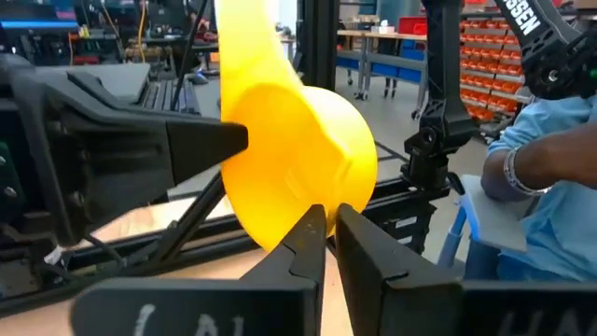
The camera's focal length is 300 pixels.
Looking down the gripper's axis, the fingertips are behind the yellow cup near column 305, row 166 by 0.021 m.
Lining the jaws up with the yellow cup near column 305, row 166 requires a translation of 0.008 m to the left and 0.014 m up.
